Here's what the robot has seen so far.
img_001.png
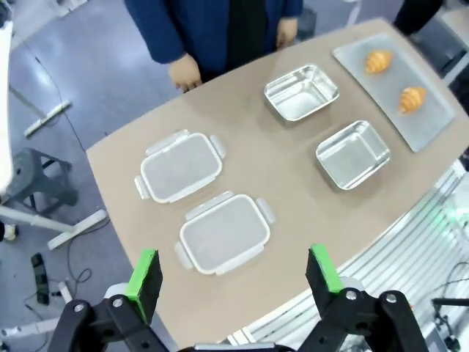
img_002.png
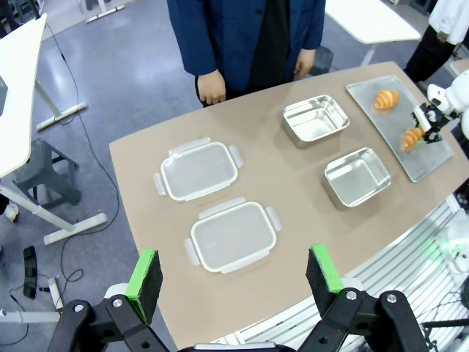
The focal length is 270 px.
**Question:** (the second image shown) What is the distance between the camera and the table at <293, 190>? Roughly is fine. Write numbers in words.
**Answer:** two feet

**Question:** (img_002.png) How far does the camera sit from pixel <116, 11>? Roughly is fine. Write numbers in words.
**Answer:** eight feet

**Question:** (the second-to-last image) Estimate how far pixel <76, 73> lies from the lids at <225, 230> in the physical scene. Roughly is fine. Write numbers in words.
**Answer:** seven feet

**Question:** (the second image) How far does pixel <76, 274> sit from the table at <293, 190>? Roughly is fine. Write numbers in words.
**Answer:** five feet

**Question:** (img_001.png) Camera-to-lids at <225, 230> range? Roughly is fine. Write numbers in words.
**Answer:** two feet

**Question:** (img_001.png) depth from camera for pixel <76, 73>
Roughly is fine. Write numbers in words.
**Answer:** six feet

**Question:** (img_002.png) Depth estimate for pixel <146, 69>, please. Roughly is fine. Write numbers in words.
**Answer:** seven feet

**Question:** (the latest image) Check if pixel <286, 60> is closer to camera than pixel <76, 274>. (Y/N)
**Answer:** Y

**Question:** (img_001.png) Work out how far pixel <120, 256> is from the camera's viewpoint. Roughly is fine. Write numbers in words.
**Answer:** five feet

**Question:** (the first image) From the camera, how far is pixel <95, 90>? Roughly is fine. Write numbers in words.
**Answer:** six feet

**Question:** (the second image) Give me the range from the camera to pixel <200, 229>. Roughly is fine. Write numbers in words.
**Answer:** two feet

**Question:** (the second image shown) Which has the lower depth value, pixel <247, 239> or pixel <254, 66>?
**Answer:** pixel <247, 239>

